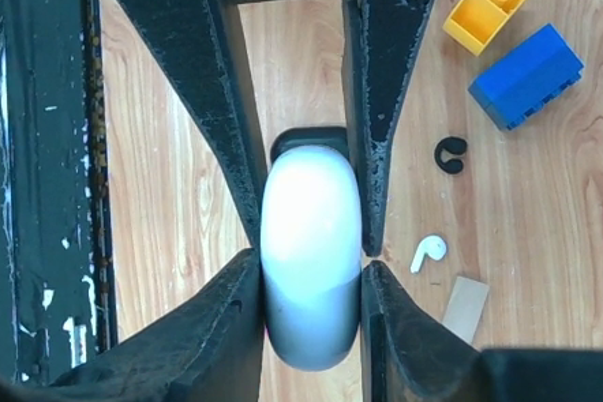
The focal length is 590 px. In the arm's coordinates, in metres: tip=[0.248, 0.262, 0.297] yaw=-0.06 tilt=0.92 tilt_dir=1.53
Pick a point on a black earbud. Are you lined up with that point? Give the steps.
Black earbud: at (452, 145)
Where the gripper would land, going straight down: (313, 267)
Gap right in the picture ≈ 0.079 m
Gap up in the picture ≈ 0.066 m
Picture right, in the arm's axes = (cos(yaw), sin(yaw)) = (cos(-0.06), sin(-0.06)) = (0.998, -0.060)
Picture up, in the arm's axes = (-sin(yaw), cos(yaw)) = (0.060, 0.998)
Move = gap right × picture right + gap up × picture up = 0.079 × (0.998, -0.060) + 0.066 × (0.060, 0.998) = (0.083, 0.061) m
Target = tip + move = (0.248, 0.262) + (0.083, 0.061) = (0.331, 0.323) m
Distance to move = √(0.083² + 0.061²) = 0.103 m
Lined up (within 0.02 m)? 0.103 ≥ 0.02, so no
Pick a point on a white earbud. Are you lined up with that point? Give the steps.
White earbud: at (433, 247)
Where the gripper would land, going straight down: (313, 267)
Gap right in the picture ≈ 0.066 m
Gap up in the picture ≈ -0.007 m, after correcting for the viewing angle (in raw pixels, the point is above the landing spot)
Picture right, in the arm's axes = (cos(yaw), sin(yaw)) = (cos(-0.06), sin(-0.06)) = (0.998, -0.060)
Picture up, in the arm's axes = (-sin(yaw), cos(yaw)) = (0.060, 0.998)
Move = gap right × picture right + gap up × picture up = 0.066 × (0.998, -0.060) + (-0.007) × (0.060, 0.998) = (0.065, -0.011) m
Target = tip + move = (0.248, 0.262) + (0.065, -0.011) = (0.313, 0.251) m
Distance to move = √(0.065² + (-0.011)²) = 0.066 m
Lined up (within 0.02 m)? 0.066 ≥ 0.02, so no
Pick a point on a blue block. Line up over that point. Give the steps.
Blue block: at (536, 70)
Where the gripper would land, going straight down: (313, 267)
Gap right in the picture ≈ 0.132 m
Gap up in the picture ≈ 0.113 m
Picture right, in the arm's axes = (cos(yaw), sin(yaw)) = (cos(-0.06), sin(-0.06)) = (0.998, -0.060)
Picture up, in the arm's axes = (-sin(yaw), cos(yaw)) = (0.060, 0.998)
Move = gap right × picture right + gap up × picture up = 0.132 × (0.998, -0.060) + 0.113 × (0.060, 0.998) = (0.139, 0.105) m
Target = tip + move = (0.248, 0.262) + (0.139, 0.105) = (0.387, 0.367) m
Distance to move = √(0.139² + 0.105²) = 0.174 m
Lined up before the move (within 0.02 m)? 0.174 ≥ 0.02, so no
